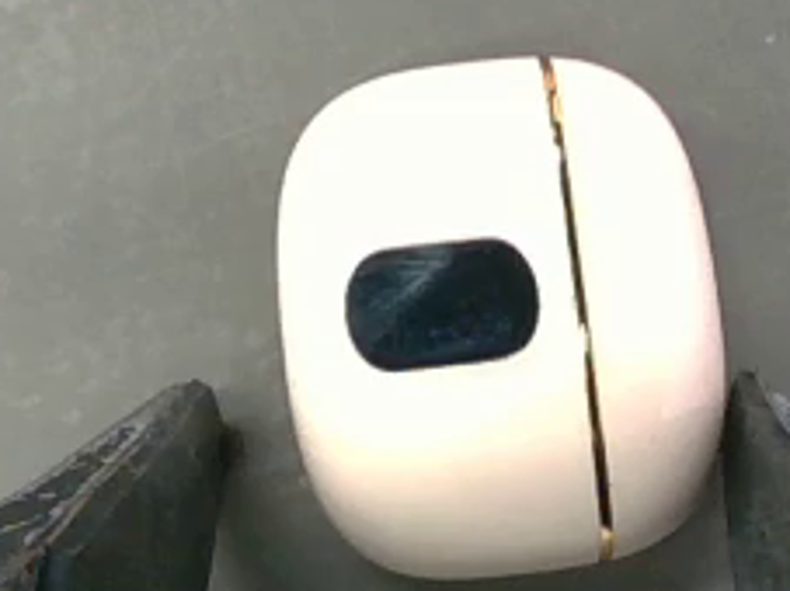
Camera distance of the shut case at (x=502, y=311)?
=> around 13.0 centimetres
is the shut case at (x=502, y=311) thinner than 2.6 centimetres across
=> nope
